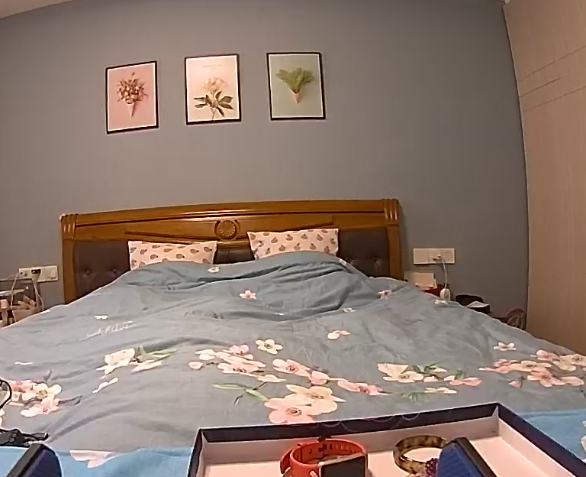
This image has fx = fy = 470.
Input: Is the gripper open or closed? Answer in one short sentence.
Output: The gripper is open.
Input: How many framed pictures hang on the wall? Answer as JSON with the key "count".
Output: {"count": 3}
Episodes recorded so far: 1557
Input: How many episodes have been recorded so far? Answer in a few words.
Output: 1557 episodes
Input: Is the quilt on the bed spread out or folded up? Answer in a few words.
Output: Spread out over the bed.
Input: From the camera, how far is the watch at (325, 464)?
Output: ~0.33 m
